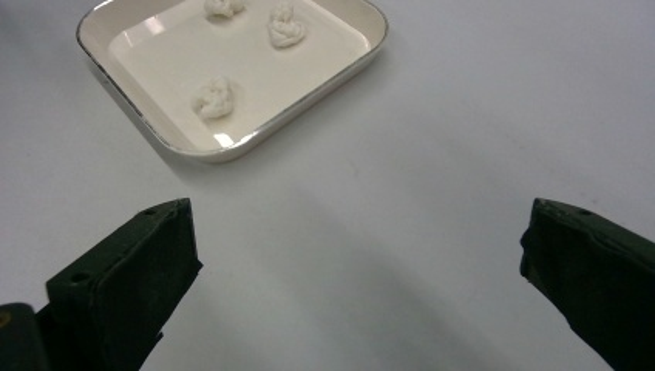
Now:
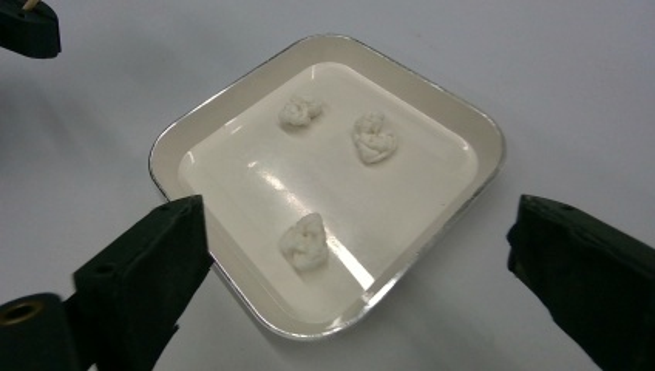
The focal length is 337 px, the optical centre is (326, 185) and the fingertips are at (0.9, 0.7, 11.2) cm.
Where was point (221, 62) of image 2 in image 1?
out of view
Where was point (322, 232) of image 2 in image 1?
[227, 89]
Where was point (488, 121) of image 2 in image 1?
[378, 12]
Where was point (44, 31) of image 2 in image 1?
out of view
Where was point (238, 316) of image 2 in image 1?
[150, 153]
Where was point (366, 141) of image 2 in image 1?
[276, 27]
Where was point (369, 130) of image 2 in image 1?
[280, 18]
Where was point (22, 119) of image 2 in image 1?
out of view
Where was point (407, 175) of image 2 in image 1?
[309, 57]
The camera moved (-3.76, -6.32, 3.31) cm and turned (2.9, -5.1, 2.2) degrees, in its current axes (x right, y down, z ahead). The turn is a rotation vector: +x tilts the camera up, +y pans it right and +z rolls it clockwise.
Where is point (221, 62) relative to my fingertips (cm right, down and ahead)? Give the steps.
In image 1: out of view, so can't triangulate
Depth: about 24.9 cm
Right of the camera = (x - centre x) * depth / focal length = (221 - 326) * 24.9 / 337 = -7.8 cm
Down from the camera = (y - centre y) * depth / focal length = (62 - 185) * 24.9 / 337 = -9.1 cm
Offset = (right, down, depth) - fingertips = (-7.8, -9.1, 24.9) - (0.9, 0.7, 11.2) = (-8.7, -9.8, 13.7) cm
Would closing now pinch that exact spot? no
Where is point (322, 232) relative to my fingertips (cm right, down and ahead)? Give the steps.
In image 1: (227, 89)
Lens distortion: small
Without the rotation = (227, 89) rotated by (-2.9, 5.1, -2.2) degrees = (257, 112)
Disparity in y = 112 - 232 = -120 px
Pixels from centre = 112 - 185 = -73 px
Depth = (focal length * move down - pixels from centre * move ahead) / disparity = (337 * (-6.32) - (-73) * 3.31) / (-120) = (-2129.84 - (-241.63)) / (-120) = -1888.21 / (-120) = 15.7 cm
Right of the camera = (x - centre x) * depth / focal length = (322 - 326) * 15.7 / 337 = -0.2 cm
Down from the camera = (y - centre y) * depth / focal length = (232 - 185) * 15.7 / 337 = 2.2 cm
Offset = (right, down, depth) - fingertips = (-0.2, 2.2, 15.7) - (0.9, 0.7, 11.2) = (-1.1, 1.5, 4.5) cm
Would closing now pinch that exact spot? no
